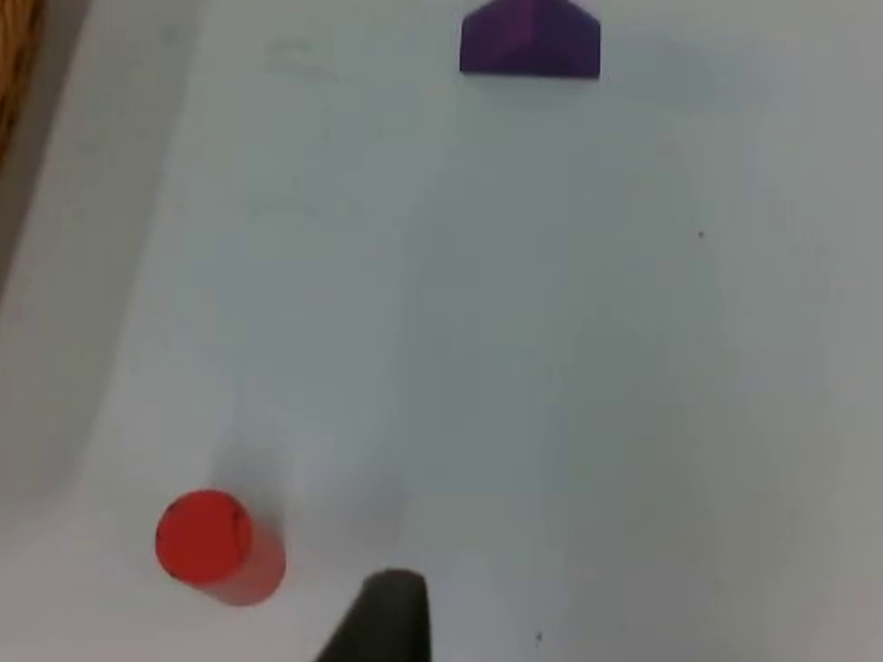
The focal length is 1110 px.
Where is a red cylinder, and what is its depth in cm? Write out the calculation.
Position in the image: (221, 553)
Edges: (201, 589), (242, 506)
Size in pixels = √((242 − 201)² + (589 − 506)²) = 93 px
Physical size ≈ 2.7 cm
Distance from the camera = focal length × physical size / size in pixels = 1110 × 2.7 / 93 = 32.2 cm
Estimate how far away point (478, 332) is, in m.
0.426
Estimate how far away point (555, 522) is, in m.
0.398
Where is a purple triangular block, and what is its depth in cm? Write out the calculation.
Position in the image: (529, 33)
Edges: (462, 29), (599, 29)
Size in pixels = 599 − 462 = 137 px
Physical size ≈ 5.8 cm
Distance from the camera = focal length × physical size / size in pixels = 1110 × 5.8 / 137 = 47.0 cm
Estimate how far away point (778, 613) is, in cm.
38.7
